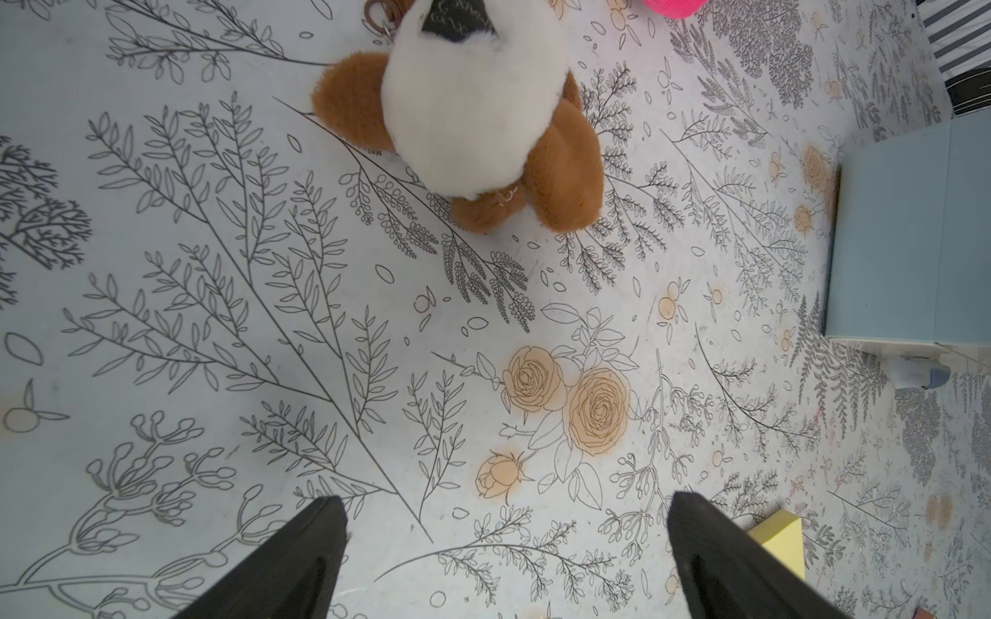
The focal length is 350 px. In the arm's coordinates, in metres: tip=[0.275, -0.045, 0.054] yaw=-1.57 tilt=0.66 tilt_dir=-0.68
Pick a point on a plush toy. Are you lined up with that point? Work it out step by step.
Plush toy: pixel (469, 99)
Going straight down, the gripper lands at: (451, 453)
Gap right in the picture ≈ -0.007 m, after correcting for the viewing angle (in raw pixels, the point is right of the landing spot)
Gap up in the picture ≈ 0.109 m
Picture right, in the arm's axes = (cos(yaw), sin(yaw)) = (cos(-1.57), sin(-1.57)) = (0.001, -1.000)
Picture up, in the arm's axes = (-sin(yaw), cos(yaw)) = (1.000, 0.001)
Move = gap right × picture right + gap up × picture up = -0.007 × (0.001, -1.000) + 0.109 × (1.000, 0.001) = (0.109, 0.007) m
New position = tip + move = (0.275, -0.045) + (0.109, 0.007) = (0.384, -0.038) m
Distance to move = √(0.109² + 0.007²) = 0.109 m
Lined up (within 0.02 m)? 0.109 ≥ 0.02, so no
